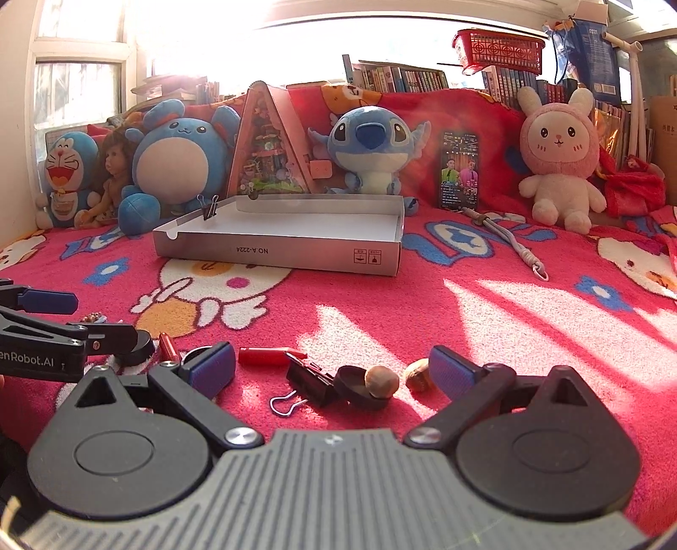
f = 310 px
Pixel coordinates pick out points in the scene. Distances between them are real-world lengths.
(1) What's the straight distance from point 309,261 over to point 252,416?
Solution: 7.3 in
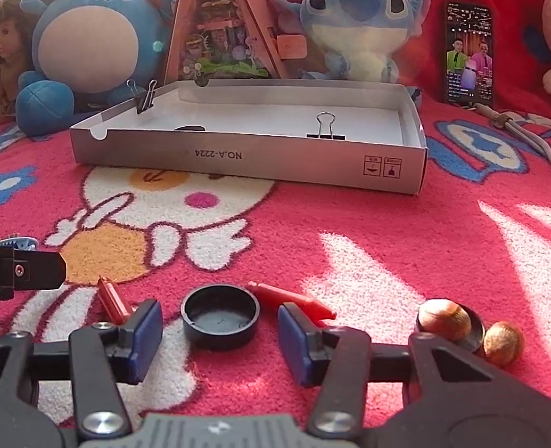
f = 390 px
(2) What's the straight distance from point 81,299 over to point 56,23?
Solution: 17.6 in
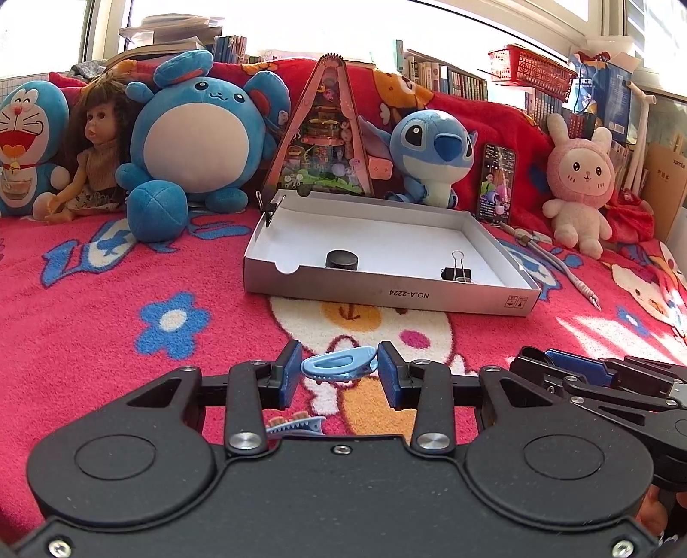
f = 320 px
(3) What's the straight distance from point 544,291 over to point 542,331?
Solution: 3.8 in
